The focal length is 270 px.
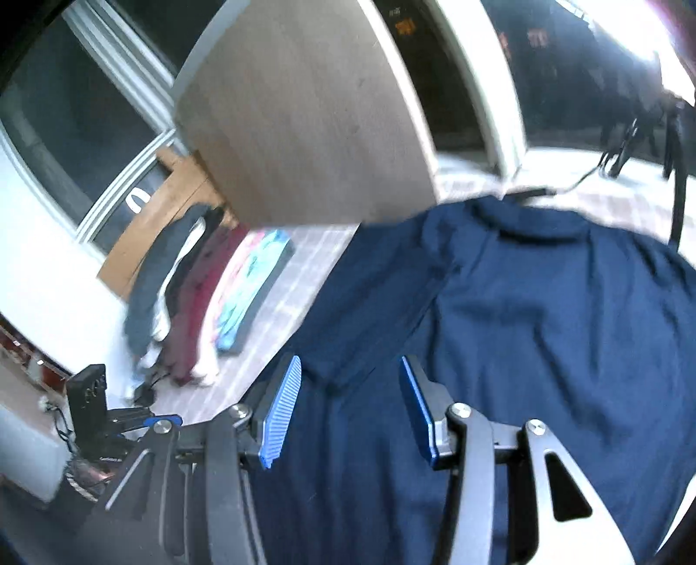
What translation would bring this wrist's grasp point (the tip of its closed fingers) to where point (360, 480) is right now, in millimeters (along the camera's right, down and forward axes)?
(11, 133, 67)

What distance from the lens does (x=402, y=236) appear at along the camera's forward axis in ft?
1.119

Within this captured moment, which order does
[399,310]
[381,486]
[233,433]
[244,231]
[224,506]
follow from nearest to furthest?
[224,506] → [233,433] → [381,486] → [399,310] → [244,231]

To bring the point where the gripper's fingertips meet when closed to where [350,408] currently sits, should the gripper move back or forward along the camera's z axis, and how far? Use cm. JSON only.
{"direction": "forward", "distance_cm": 11.8}

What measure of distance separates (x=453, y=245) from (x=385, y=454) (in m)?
0.228

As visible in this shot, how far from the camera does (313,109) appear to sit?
0.298 m

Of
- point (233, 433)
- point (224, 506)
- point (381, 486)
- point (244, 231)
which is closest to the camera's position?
point (224, 506)

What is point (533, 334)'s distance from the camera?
19.4 cm

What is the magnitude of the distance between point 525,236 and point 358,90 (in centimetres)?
25.3

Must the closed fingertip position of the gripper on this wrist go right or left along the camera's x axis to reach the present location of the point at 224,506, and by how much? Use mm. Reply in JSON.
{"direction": "left", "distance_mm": 28}

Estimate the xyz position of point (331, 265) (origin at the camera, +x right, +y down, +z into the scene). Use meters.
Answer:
(-0.023, -0.037, 0.405)

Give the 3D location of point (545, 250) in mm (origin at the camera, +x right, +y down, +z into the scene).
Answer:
(211, -42, 226)

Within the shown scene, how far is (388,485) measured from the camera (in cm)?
18.2

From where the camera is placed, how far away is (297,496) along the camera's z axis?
211 millimetres

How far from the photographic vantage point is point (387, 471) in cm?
19.0

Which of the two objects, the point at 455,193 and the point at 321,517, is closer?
the point at 321,517

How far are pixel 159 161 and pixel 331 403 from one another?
0.754m

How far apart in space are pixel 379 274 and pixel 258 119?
12.57 inches

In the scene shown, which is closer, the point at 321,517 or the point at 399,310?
the point at 321,517

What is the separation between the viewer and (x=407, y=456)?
0.631 ft

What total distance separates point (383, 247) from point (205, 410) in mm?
370

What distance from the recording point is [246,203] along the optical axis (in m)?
0.570

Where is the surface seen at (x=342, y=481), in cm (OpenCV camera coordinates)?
(-0.4, 17.7, 20.3)

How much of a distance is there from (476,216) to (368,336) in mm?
192

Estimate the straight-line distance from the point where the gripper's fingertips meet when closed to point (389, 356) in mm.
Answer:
141

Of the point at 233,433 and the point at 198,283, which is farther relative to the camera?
the point at 198,283

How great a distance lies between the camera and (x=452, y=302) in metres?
0.255
